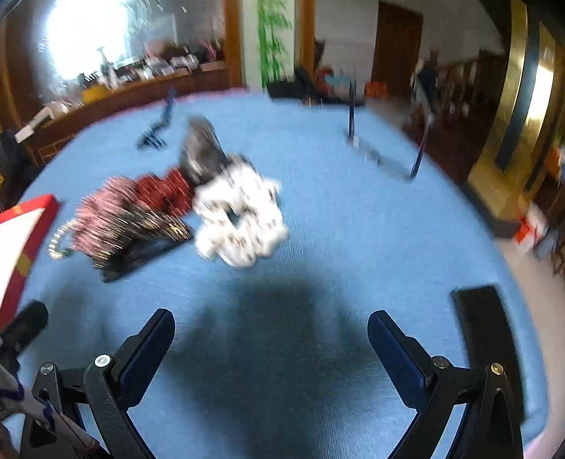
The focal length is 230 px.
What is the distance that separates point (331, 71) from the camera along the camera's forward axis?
3.320 m

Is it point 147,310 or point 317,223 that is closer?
point 147,310

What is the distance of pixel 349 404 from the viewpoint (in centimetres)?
11.8

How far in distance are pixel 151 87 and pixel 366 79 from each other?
13.444 feet

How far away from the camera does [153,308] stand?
161mm

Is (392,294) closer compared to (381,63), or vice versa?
(392,294)

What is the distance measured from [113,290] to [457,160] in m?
2.609

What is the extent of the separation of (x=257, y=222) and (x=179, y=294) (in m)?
0.088

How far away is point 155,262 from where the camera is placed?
19.3cm

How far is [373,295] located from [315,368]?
7.7cm

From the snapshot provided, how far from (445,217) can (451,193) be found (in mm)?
74

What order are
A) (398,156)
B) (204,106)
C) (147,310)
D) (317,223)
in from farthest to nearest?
(204,106) → (398,156) → (317,223) → (147,310)

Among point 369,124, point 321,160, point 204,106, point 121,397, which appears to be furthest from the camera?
point 204,106

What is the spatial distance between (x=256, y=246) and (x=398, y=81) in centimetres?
476.9

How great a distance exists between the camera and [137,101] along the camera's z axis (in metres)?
0.640

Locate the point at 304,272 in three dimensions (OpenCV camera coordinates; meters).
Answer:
(0.019, 0.035, 0.192)

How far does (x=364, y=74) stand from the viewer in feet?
10.978

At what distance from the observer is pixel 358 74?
10.999 ft

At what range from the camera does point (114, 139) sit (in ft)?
1.346

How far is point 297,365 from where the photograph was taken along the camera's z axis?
0.139 meters

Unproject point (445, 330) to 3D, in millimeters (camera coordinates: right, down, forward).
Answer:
(142, 83, 151)

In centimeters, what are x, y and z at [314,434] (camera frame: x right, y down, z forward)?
(2.3, 12.9, 10.5)

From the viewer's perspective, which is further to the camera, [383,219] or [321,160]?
[321,160]
